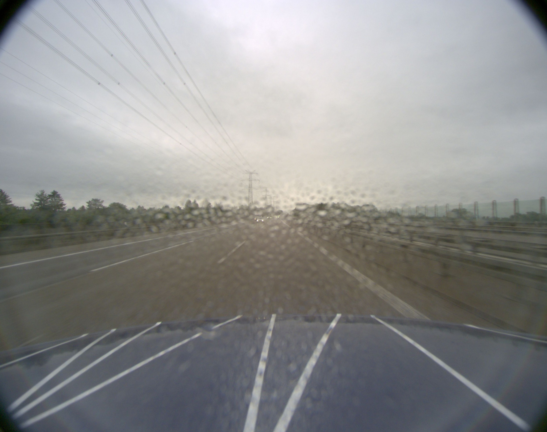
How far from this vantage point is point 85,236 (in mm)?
14296

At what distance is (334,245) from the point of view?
966 centimetres

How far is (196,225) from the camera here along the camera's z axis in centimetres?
3700

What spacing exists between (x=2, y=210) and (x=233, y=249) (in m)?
127

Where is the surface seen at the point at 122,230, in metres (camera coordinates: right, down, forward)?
(-13.98, 1.13, 17.64)

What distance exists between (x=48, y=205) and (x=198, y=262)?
116 meters

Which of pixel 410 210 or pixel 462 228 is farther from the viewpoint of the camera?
pixel 410 210

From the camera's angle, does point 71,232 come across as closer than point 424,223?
Yes

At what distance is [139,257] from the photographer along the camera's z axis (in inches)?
328

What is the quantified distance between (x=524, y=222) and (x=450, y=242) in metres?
23.4

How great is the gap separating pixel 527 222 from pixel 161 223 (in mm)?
41103

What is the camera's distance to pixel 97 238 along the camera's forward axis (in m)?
16.0

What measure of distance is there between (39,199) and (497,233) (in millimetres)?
133964

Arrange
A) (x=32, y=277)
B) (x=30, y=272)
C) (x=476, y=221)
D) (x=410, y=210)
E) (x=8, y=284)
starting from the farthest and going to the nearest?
(x=410, y=210) → (x=476, y=221) → (x=30, y=272) → (x=32, y=277) → (x=8, y=284)

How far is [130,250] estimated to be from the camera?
10.3 m

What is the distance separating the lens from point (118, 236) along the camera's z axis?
57.1 ft

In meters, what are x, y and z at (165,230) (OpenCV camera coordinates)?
(-14.03, 1.59, 24.82)

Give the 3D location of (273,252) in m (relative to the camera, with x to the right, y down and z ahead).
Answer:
(-0.06, 1.57, 8.71)

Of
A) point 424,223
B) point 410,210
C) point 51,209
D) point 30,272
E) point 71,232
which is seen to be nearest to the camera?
point 30,272

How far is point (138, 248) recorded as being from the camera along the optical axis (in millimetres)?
11112

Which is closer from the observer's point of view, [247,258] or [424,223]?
[247,258]

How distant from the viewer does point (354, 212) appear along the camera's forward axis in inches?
2455

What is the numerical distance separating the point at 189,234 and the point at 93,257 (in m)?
11.2
